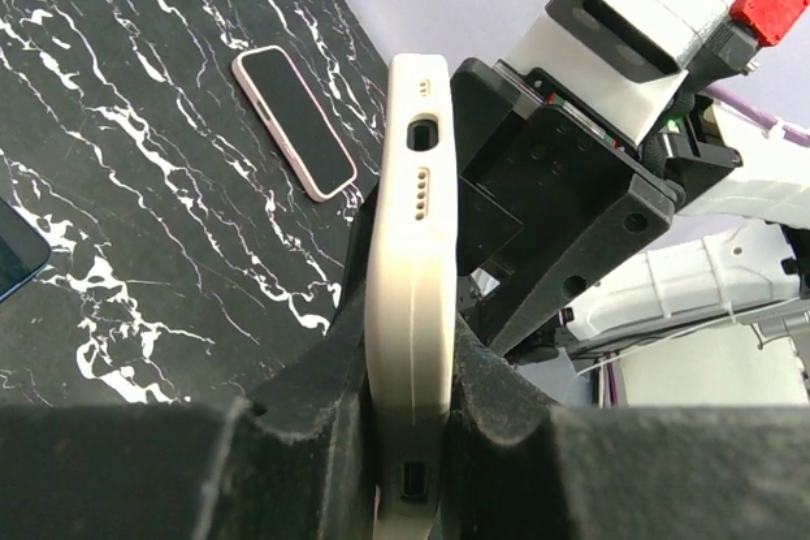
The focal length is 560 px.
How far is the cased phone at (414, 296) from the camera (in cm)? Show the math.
Physical size ≈ 1.3 cm
Opposite edges: (365, 296), (455, 297)
Size in pixels = √((455 - 365)² + (297 - 296)²) = 90 px
Distance from the camera = focal length × physical size / size in pixels = 560 × 1.3 / 90 = 8.1 cm
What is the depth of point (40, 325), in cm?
30.8
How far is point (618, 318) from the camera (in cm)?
51.8
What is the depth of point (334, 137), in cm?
57.1
